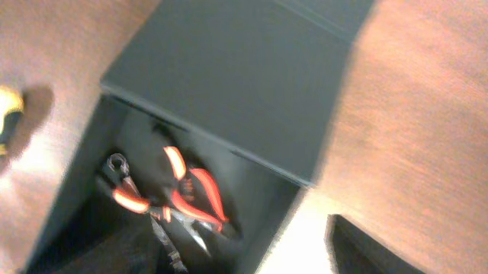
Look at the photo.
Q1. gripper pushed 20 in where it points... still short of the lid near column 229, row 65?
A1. no

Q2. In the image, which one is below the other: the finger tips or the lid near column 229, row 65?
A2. the finger tips

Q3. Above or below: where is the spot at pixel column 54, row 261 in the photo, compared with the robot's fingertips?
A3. below

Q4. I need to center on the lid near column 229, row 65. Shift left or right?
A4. left

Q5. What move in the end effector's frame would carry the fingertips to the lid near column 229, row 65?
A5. 0.5 in to the left, 1.3 in up, 7.0 in forward

